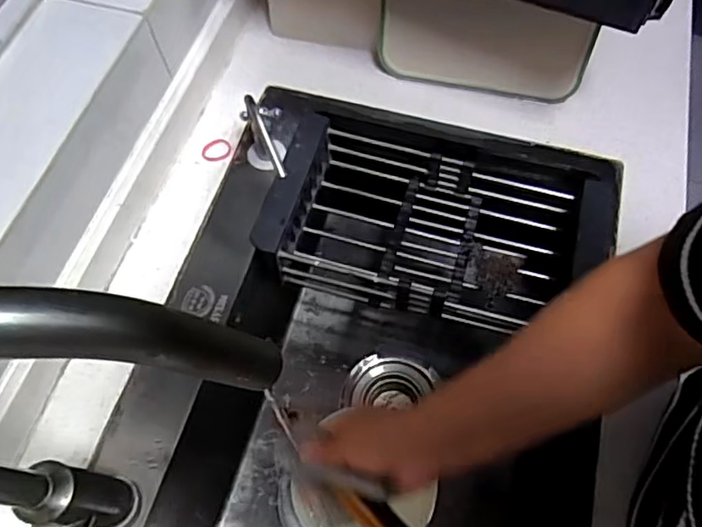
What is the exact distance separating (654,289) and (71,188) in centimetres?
57.7

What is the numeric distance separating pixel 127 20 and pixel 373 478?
19.00 inches

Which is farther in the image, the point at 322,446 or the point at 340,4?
the point at 340,4

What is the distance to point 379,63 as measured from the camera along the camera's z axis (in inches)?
28.50

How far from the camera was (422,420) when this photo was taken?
1.406ft

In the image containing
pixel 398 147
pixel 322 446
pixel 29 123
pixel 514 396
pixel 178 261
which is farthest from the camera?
pixel 398 147

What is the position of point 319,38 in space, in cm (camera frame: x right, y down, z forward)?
(-3.8, -27.7, 73.9)

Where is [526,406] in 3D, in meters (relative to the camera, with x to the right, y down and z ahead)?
(0.118, 0.096, 0.393)

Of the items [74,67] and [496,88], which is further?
[496,88]

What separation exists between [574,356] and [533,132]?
372 mm

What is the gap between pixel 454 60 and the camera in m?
0.681

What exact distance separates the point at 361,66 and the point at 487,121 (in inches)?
6.75

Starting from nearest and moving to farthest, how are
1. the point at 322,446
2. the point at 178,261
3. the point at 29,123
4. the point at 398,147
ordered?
the point at 322,446, the point at 29,123, the point at 178,261, the point at 398,147

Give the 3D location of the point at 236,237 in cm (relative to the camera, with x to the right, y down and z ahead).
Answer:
(-14.8, -3.4, 79.4)

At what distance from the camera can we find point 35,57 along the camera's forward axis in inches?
23.09

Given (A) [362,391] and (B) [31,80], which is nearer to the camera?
(B) [31,80]

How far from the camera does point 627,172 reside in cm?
65.5

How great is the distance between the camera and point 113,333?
20.1cm

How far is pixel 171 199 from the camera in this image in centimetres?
67.1

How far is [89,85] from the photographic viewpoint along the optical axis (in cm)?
57.2

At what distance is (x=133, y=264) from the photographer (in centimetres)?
63.2

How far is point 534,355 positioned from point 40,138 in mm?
475

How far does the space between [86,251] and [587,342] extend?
1.552 feet
